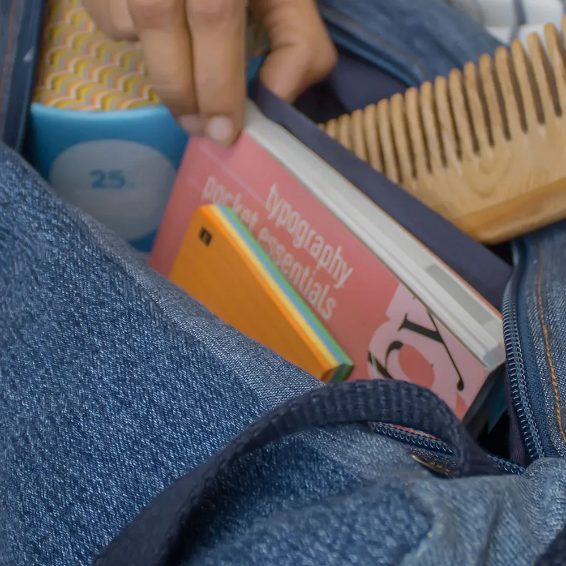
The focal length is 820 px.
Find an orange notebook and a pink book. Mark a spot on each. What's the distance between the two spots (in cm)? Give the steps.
Orange notebook: at (252, 293), depth ≈ 35.6 cm
Pink book: at (325, 269), depth ≈ 35.4 cm
Difference across the image ≈ 3.3 cm
Depth difference = 35.6 − 35.4 = 0.2 cm
Distance = √(difference across the image² + depth difference²) = √(3.3² + 0.2²) = 3.3 cm
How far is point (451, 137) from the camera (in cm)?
35.2
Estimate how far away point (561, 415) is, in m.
0.28
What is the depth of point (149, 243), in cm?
44.4
